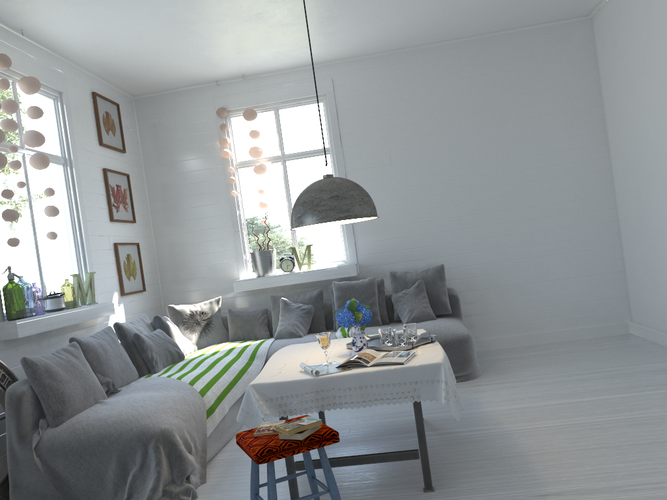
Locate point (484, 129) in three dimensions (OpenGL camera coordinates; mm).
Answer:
(1784, 1539, -6803)

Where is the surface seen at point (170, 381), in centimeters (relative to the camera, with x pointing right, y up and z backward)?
(-131, -98, -467)

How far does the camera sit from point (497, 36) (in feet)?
22.2

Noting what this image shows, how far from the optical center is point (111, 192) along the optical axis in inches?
249

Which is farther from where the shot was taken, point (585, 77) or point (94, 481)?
point (585, 77)

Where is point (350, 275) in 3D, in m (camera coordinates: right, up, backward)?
(0.19, -0.17, -6.73)

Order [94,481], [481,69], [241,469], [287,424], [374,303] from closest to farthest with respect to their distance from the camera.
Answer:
[287,424] → [94,481] → [241,469] → [374,303] → [481,69]

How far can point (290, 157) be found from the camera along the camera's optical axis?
7.11 metres

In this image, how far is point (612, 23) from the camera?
6071 millimetres

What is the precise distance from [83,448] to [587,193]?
5.81 meters

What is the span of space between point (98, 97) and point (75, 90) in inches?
16.1

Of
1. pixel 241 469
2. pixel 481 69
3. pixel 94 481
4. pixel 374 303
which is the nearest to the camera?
pixel 94 481

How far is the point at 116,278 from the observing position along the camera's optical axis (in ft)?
20.3

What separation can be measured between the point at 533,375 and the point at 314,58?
4.26 meters

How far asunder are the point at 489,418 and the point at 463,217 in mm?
3056

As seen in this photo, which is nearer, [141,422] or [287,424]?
[287,424]

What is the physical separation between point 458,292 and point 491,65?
2.70 metres

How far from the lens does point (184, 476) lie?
357 centimetres

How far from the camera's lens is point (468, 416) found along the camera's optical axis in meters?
4.46

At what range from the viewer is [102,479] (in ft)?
11.9

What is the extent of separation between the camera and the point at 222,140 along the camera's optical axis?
23.1ft

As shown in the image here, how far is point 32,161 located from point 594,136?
5873 mm

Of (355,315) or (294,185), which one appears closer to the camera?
(355,315)
